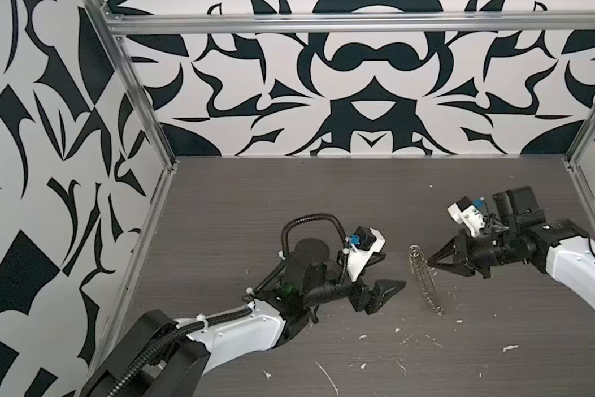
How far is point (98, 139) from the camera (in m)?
0.958
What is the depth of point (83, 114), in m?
0.902
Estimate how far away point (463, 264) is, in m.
0.728
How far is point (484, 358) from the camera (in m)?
0.876
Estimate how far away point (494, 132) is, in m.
1.216
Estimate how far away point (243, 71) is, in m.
1.049
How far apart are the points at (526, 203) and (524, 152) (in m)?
0.644
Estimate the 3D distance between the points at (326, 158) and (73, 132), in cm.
62.5
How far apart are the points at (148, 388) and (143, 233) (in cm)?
77.4
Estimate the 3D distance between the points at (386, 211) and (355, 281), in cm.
39.8
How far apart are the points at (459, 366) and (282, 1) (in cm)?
85.1
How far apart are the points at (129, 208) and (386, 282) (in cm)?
65.6
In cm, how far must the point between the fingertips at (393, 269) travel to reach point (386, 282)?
7.0
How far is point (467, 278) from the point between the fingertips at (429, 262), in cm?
7.7
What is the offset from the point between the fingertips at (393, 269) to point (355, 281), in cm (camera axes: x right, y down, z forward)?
-7.2, 0.9, -7.4
